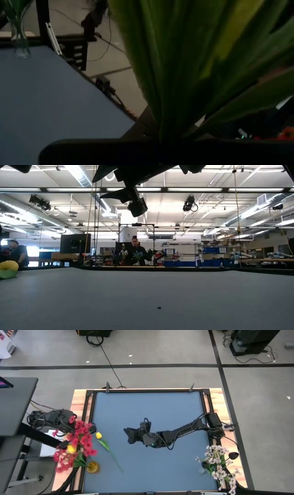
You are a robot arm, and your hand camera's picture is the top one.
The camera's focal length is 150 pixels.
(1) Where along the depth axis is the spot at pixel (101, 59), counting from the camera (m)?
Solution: around 2.606 metres
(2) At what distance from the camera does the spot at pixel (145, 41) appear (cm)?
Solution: around 6.6 centimetres
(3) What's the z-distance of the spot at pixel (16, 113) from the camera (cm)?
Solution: around 37.7 centimetres
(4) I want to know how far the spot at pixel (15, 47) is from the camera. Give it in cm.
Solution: around 58.9 centimetres
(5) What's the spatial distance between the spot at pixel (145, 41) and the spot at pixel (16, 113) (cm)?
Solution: around 46.7 centimetres
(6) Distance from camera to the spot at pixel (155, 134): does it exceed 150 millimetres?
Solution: no
